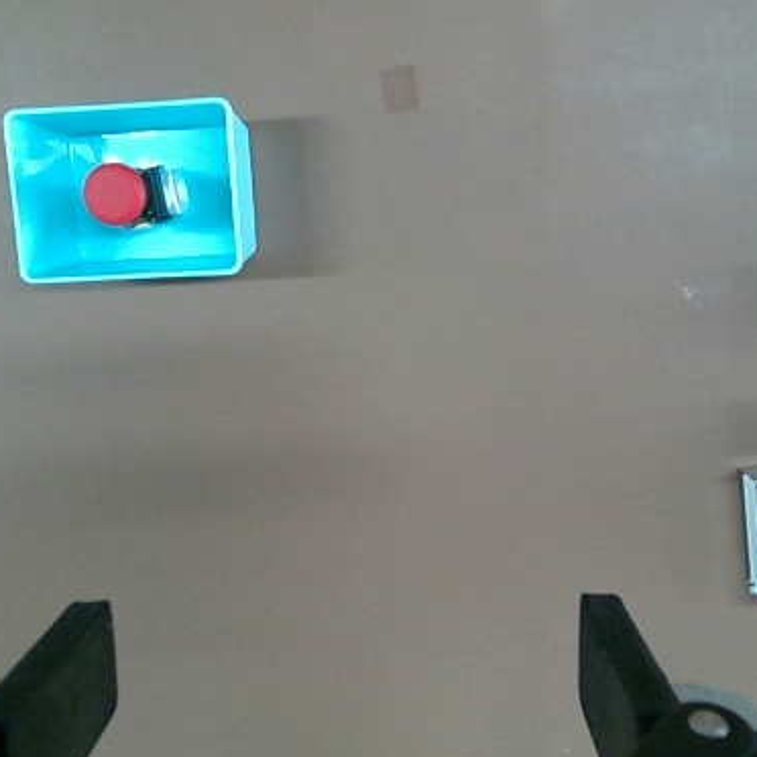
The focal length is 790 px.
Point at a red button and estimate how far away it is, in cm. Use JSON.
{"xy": [117, 188], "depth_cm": 47.9}
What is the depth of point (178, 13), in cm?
53.9
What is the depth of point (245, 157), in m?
0.529
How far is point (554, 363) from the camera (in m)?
0.560
